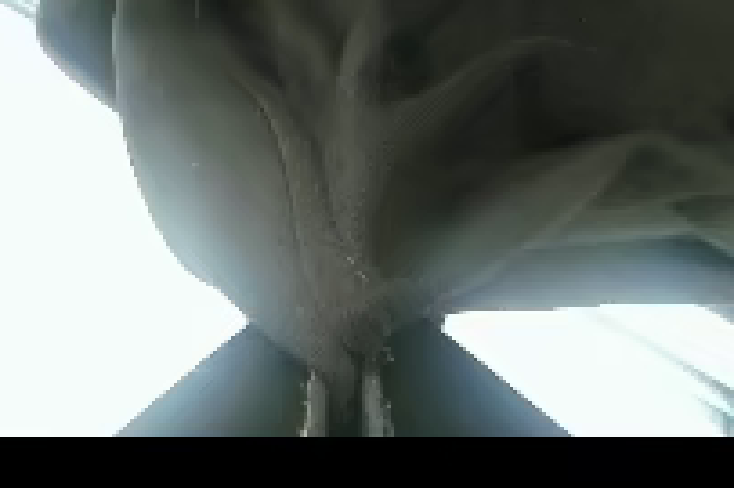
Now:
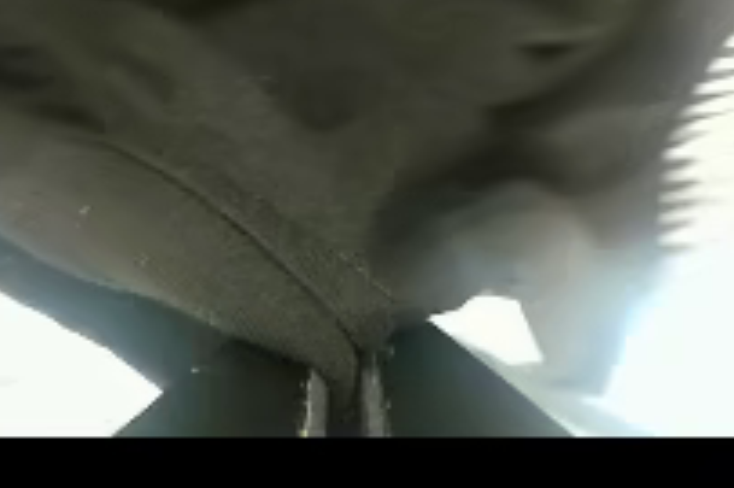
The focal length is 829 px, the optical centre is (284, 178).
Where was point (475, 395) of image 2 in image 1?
on the gripper
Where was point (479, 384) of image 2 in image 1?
on the gripper
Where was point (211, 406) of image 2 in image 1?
on the gripper
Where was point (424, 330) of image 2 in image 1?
on the gripper
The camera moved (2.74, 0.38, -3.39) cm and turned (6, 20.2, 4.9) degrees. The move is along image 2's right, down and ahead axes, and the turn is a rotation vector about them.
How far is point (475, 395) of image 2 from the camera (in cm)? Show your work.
Same point in image 1: it moves with the camera, so can't triangulate
Depth ≈ 11.6 cm
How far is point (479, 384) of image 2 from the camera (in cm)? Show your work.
Same point in image 1: it moves with the camera, so can't triangulate
Depth ≈ 11.9 cm
